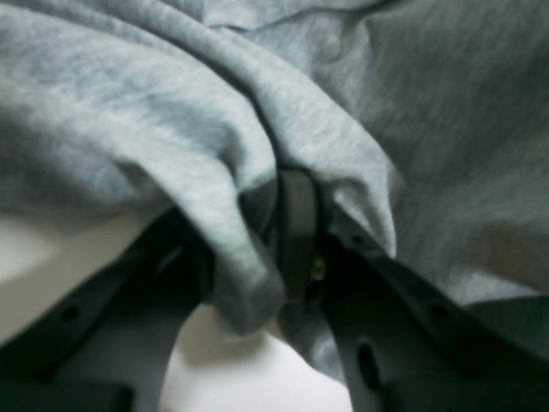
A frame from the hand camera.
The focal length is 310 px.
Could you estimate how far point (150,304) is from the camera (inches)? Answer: Approximately 2.8 inches.
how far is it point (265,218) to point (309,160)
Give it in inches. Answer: Approximately 0.9 inches.
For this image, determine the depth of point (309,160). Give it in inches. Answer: Approximately 4.0 inches.
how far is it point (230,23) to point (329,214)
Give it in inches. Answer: Approximately 2.9 inches.
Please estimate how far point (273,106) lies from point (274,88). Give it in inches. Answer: Approximately 0.2 inches.
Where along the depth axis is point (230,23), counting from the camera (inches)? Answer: Approximately 4.2 inches.
